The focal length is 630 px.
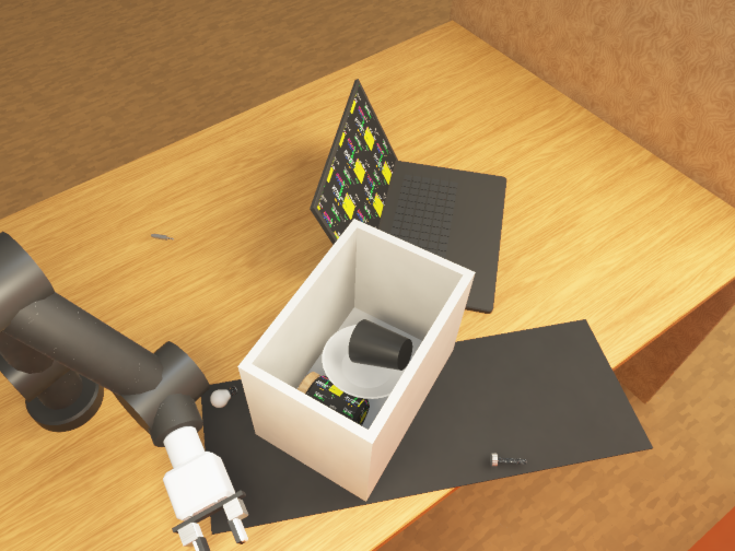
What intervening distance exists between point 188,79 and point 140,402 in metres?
2.176

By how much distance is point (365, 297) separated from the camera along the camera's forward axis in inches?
43.11

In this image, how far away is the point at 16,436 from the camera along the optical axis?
970 mm

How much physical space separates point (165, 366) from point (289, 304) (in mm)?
186

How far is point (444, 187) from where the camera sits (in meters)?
1.314

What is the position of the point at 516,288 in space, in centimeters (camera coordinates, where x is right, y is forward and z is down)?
(27.2, 118.3, 2.3)

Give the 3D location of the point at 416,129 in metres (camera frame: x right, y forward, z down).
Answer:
(0.109, 1.440, -0.330)

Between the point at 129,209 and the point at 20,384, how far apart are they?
1.671 ft

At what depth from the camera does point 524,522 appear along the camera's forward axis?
5.316 feet

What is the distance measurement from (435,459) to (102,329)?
530 mm

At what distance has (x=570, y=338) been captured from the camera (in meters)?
1.120

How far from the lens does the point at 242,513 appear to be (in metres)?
0.759

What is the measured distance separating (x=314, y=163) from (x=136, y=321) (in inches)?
20.17

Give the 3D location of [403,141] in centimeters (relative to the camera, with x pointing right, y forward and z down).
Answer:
(7.8, 141.4, -29.8)

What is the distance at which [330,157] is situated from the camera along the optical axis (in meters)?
1.083

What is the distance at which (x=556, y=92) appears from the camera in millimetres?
1532

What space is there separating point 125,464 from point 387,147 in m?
0.784

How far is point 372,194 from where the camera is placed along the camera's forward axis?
48.14 inches
